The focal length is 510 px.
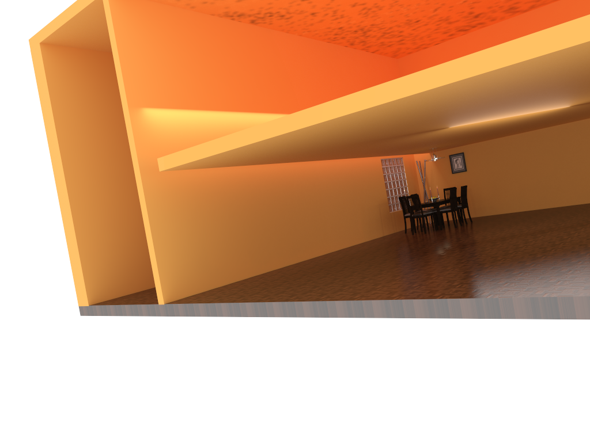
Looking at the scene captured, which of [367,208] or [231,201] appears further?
[367,208]

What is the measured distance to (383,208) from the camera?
450 inches

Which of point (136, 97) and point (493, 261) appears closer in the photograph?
point (493, 261)

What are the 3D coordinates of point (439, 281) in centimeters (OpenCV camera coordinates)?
(143, 60, 507)

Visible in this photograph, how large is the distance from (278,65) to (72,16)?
3.44 metres

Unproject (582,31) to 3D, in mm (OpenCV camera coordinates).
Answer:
(1910, -1256, 3391)

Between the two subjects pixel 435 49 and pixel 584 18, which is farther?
pixel 435 49

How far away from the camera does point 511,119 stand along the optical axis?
773 centimetres

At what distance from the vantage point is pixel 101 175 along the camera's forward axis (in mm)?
8527

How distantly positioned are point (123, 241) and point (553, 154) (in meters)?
8.87

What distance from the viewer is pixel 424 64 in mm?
12376

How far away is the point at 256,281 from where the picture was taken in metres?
7.49

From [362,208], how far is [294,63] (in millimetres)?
3281

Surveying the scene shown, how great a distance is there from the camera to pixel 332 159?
9407 mm

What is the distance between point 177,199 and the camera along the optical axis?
7161 millimetres

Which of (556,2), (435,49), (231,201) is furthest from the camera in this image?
(435,49)

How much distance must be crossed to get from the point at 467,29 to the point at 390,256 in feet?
21.2

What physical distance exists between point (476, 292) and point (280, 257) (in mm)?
4693

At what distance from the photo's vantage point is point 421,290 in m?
4.75

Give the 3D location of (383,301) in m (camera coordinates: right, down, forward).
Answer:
(0.80, 0.74, 4.64)

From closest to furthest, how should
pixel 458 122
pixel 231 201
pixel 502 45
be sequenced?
pixel 502 45
pixel 458 122
pixel 231 201

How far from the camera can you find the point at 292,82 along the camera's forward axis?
947 centimetres

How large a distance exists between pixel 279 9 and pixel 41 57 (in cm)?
384
